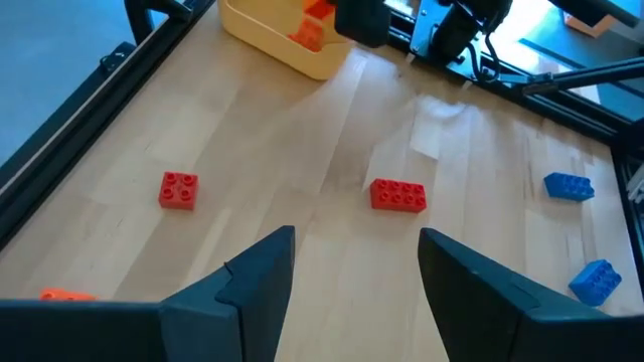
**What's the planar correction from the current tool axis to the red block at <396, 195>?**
right by 7.5 centimetres / down by 9.1 centimetres

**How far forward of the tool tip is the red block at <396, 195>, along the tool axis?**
26.7 centimetres

